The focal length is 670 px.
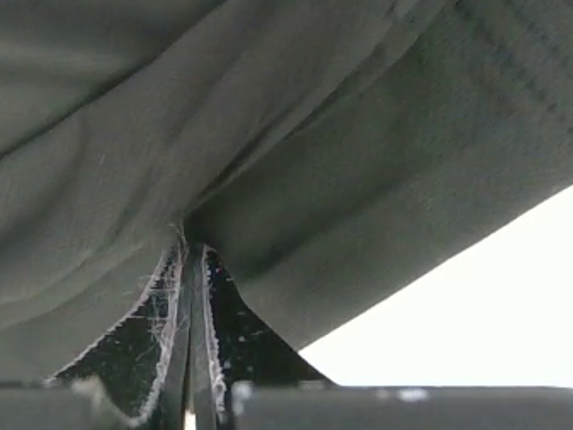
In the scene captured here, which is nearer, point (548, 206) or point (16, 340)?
point (548, 206)

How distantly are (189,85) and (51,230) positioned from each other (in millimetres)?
51

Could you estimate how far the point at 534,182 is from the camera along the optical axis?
0.145m

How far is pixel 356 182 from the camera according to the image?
150 millimetres

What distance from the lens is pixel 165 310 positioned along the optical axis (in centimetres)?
10.4

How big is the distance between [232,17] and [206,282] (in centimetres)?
5.7

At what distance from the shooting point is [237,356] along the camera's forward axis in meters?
0.087

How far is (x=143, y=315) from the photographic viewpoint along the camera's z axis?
10.2cm

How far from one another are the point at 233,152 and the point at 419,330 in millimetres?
63

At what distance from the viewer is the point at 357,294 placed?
159 mm

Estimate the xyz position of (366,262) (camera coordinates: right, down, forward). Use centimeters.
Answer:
(1.8, 1.1, 15.6)

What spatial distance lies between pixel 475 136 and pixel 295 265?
4.9 cm

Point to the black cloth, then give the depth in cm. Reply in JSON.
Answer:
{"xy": [85, 19], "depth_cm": 13.9}

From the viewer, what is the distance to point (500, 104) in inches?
5.52

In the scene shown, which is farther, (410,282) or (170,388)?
(410,282)

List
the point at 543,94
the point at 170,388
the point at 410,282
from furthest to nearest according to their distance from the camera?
1. the point at 410,282
2. the point at 543,94
3. the point at 170,388

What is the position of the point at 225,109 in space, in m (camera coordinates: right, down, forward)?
(-0.013, -0.023, 0.141)

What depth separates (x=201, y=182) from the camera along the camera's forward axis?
0.487 feet
